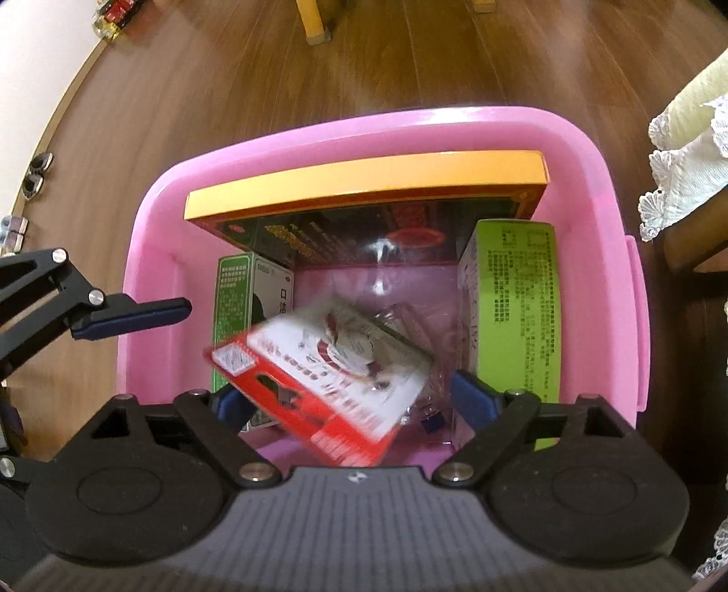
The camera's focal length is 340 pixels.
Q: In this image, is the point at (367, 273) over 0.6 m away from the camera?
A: no
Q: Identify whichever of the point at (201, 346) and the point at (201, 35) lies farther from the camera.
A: the point at (201, 35)
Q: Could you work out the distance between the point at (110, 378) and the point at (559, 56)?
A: 1.145 m
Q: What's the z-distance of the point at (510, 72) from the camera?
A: 0.469 m
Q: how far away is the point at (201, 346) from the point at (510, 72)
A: 0.630 m
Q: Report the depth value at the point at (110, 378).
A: 0.585 m
